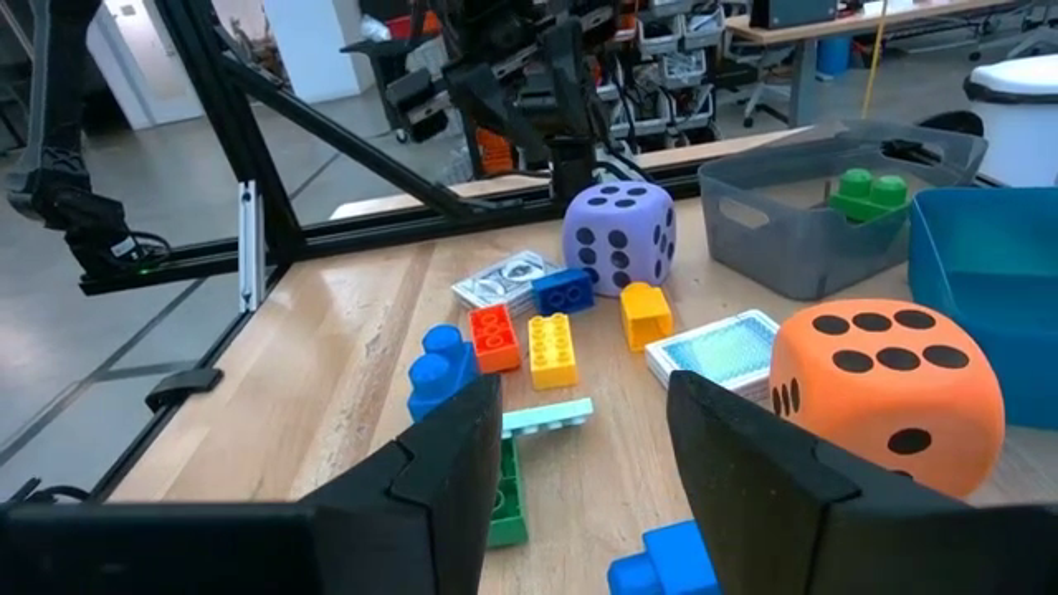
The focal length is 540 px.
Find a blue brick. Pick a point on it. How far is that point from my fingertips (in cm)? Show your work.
Where the fingertips would meet: at (584, 391), depth ≈ 10.9 cm
Blue brick: at (564, 295), depth ≈ 45.6 cm
Ahead = object depth − fingertip depth = 45.6 − 10.9 = 34.7 cm
Right of the fingertips ≈ 1.7 cm
Down from the fingertips ≈ -2.3 cm
Total distance = √(ahead² + right² + down²) = √(34.7² + 1.7² + (-2.3)²) = 34.8 cm
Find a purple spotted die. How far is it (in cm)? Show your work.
Pixel: (619, 225)
Edge pixels: (564, 238), (675, 238)
Size in the image = 675 − 564 = 111 px
Actual size ≈ 9.6 cm
Depth = focal length × actual size ÷ size in the image = 540 × 9.6 ÷ 111 = 46.7 cm
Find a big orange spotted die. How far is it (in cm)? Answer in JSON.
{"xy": [883, 382], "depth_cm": 23.1}
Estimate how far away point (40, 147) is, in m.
0.573
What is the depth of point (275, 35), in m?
4.668
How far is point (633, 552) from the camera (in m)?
0.269
